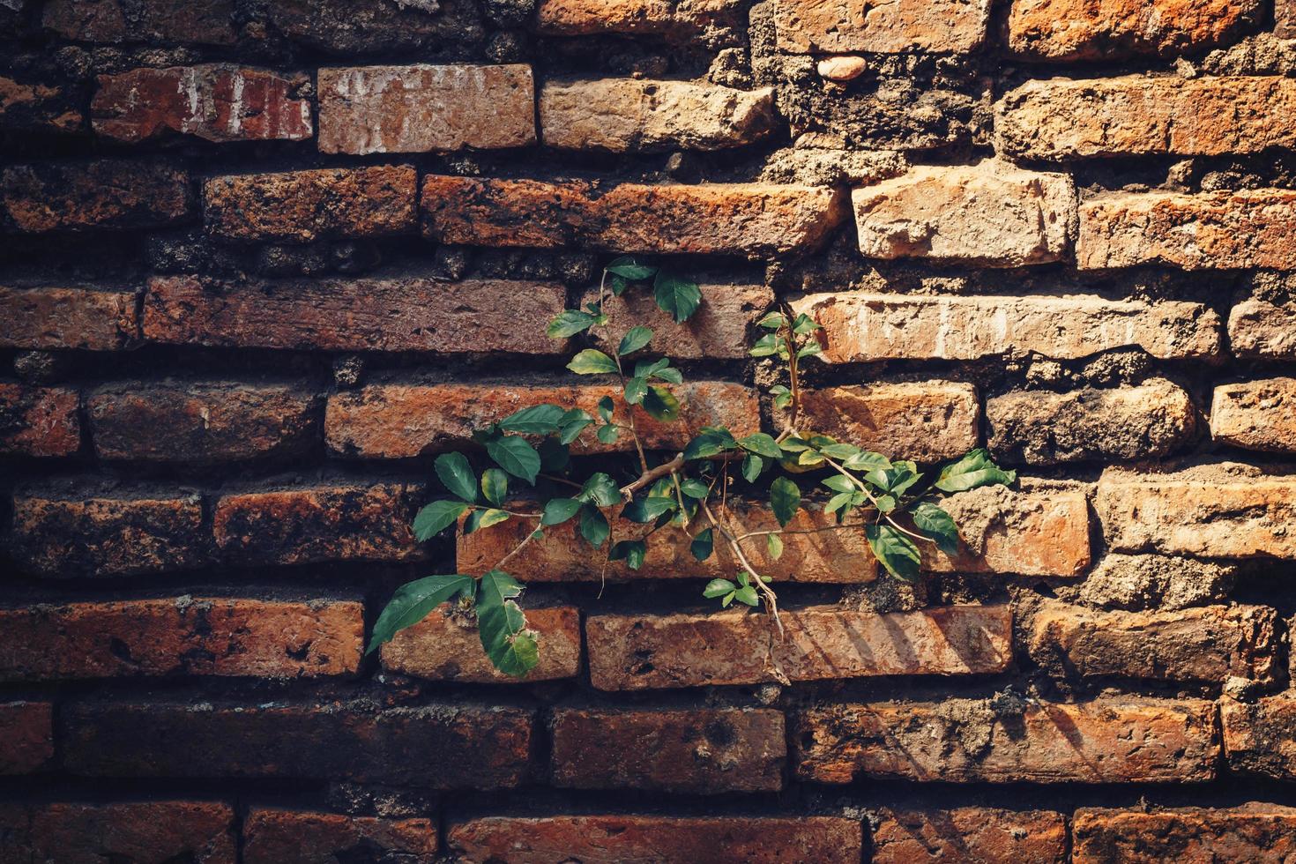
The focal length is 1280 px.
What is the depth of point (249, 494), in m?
0.673
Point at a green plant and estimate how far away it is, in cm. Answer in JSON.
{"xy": [670, 480], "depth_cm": 65.3}
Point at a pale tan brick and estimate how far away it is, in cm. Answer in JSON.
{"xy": [1006, 328], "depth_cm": 65.3}
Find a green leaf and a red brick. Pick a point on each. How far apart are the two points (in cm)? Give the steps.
Green leaf: at (504, 624), depth ≈ 59.9 cm
Red brick: at (305, 741), depth ≈ 67.5 cm
Offset across the image ≈ 13.5 cm
Depth offset = 67.5 - 59.9 = 7.6 cm
Total distance = √(offset across the image² + depth offset²) = √(13.5² + 7.6²) = 15.5 cm
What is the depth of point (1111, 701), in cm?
66.2
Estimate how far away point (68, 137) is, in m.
0.668
